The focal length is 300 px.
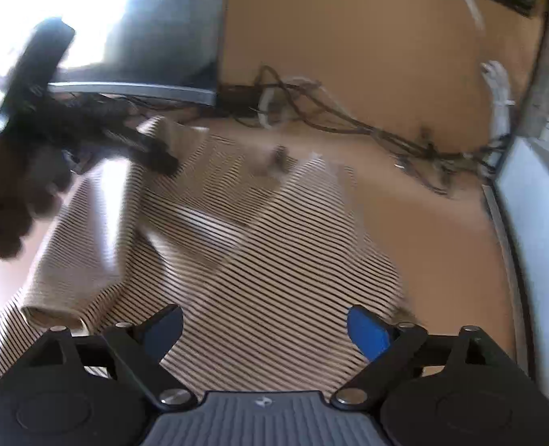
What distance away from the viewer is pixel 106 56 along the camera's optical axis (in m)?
0.333

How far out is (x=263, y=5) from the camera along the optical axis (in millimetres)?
404

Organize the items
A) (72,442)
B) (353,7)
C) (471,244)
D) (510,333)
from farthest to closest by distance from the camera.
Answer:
(353,7) > (471,244) > (510,333) > (72,442)

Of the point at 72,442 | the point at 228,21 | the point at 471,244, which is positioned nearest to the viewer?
the point at 72,442

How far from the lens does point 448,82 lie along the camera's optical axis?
380 mm

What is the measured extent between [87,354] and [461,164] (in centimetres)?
51.8

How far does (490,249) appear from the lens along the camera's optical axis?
0.300 meters

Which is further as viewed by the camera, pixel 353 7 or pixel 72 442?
pixel 353 7

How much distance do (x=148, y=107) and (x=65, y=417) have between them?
0.548 meters

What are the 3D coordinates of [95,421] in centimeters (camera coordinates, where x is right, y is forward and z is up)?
(-3.4, 4.0, -3.7)

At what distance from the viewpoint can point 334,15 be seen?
15.12 inches

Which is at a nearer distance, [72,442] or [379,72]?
[72,442]

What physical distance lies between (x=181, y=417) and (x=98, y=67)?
478 mm

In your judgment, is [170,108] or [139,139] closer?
[139,139]

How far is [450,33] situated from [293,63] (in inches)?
10.58

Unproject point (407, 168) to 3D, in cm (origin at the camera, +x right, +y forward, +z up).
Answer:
(19.7, 40.9, 8.2)

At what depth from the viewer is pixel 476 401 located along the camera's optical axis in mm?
44

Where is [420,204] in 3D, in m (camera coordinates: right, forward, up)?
(0.188, 0.352, 0.025)

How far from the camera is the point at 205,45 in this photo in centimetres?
27.9

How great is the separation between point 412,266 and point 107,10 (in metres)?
0.505

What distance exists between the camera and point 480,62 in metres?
0.332

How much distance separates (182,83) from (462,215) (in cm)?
39.1

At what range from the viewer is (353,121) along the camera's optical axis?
476 mm
